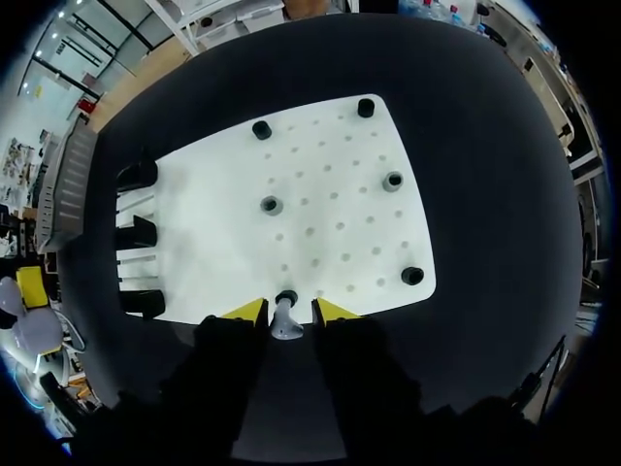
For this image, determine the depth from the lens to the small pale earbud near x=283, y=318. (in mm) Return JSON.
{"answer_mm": 96}
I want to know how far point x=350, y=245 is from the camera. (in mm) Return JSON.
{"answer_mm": 126}
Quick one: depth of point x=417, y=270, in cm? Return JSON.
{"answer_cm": 10.6}
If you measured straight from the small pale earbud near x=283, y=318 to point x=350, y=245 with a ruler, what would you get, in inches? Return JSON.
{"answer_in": 2.4}
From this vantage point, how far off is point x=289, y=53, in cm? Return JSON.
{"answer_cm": 16.3}
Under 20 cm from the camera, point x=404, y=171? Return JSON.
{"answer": true}
